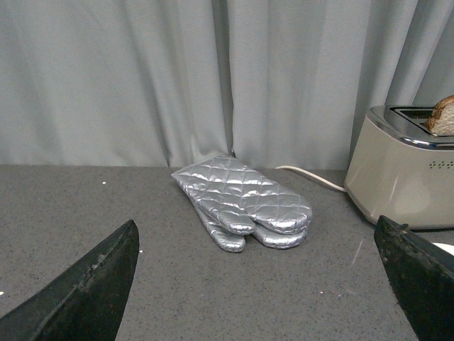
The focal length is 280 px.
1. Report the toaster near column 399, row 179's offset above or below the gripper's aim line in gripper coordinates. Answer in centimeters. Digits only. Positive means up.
-16.1
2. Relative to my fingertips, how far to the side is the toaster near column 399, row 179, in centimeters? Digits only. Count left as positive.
-26.2
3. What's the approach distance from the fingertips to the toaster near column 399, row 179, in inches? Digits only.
11.8
